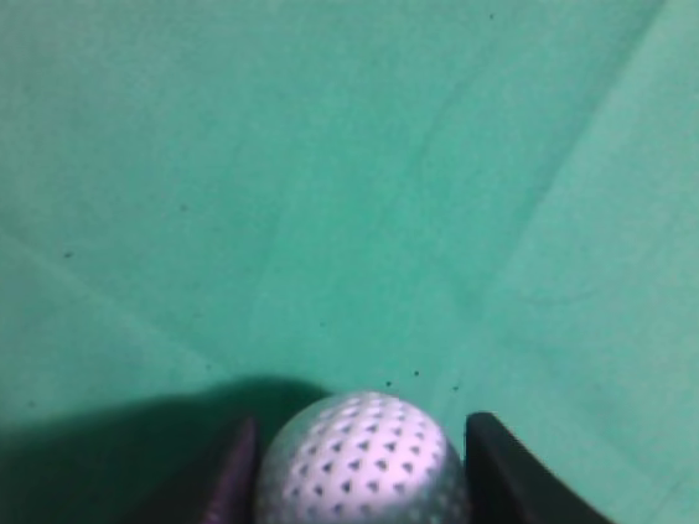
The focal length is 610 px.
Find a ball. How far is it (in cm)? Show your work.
Position in the image: (363, 508)
Edge pixels: (257, 493), (466, 493)
Apparent span = 466 − 257 = 209 px
Actual span ≈ 3.4 cm
Distance from the camera = focal length × actual span / apparent span = 610 × 3.4 / 209 = 9.9 cm
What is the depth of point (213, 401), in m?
0.148
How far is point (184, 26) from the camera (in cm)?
14.8
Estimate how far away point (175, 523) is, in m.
0.076
